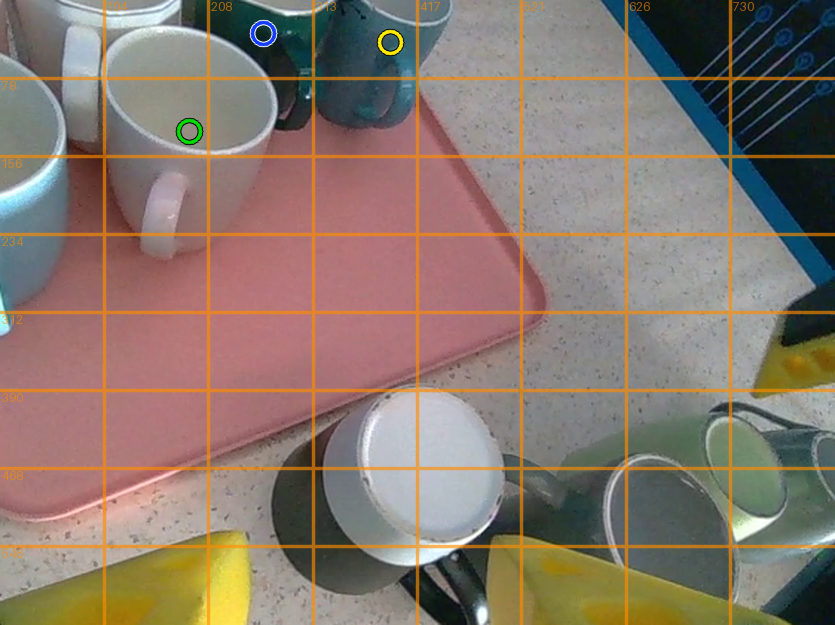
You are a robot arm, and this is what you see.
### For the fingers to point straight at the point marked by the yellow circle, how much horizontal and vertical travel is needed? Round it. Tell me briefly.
You'd go 0.01m to the right and 0.08m up.

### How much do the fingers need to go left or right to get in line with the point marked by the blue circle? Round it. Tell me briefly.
0.06m to the left, more or less.

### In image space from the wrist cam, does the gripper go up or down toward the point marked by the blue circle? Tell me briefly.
Up, in its own frame.

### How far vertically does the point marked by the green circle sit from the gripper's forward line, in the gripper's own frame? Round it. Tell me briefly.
Jog 0.04m up.

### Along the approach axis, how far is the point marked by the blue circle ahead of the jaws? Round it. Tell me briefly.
0.29m along the approach axis.

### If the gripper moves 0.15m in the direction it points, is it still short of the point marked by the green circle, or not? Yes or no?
Yes.

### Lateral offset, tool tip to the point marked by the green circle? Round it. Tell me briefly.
0.09m to the left, approximately.

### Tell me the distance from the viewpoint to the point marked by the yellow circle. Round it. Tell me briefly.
Around 0.36m.

